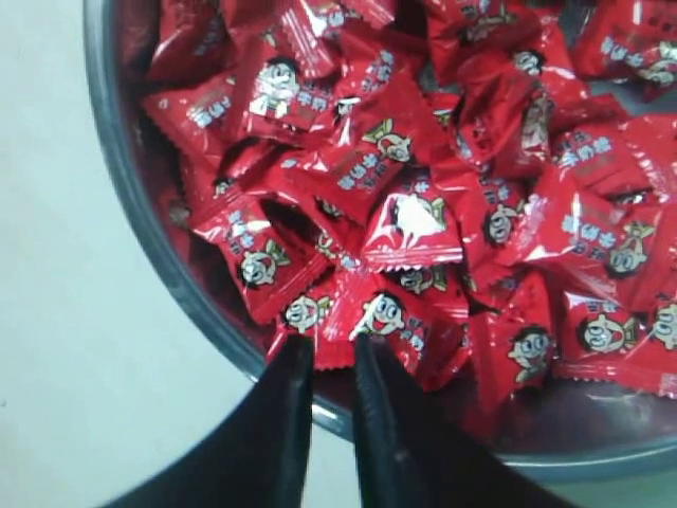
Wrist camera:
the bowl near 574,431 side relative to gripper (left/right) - Right
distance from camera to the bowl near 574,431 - 6 inches
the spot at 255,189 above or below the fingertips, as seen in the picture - Above
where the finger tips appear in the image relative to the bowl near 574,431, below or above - Above
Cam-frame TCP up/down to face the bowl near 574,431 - Down
